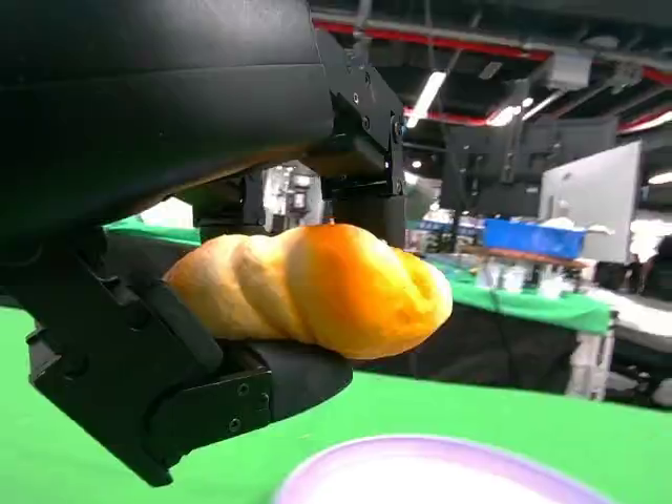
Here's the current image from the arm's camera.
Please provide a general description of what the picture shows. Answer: A black robotic gripper holds a golden-brown bread roll above a green surface with a pale, purple-rimmed dish, while a large indoor workspace appears blurred in the background.
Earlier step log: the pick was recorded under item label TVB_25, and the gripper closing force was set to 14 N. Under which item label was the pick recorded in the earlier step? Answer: TVB_25
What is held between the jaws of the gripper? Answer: A piece of bread
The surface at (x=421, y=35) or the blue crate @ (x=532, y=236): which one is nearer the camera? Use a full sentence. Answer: Of the surface at (x=421, y=35) and the blue crate @ (x=532, y=236), the one in front from the camera's view is the blue crate @ (x=532, y=236).
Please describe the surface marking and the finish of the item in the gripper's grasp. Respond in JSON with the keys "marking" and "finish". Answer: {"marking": "twisted ridges", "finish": "smooth golden-brown crust"}
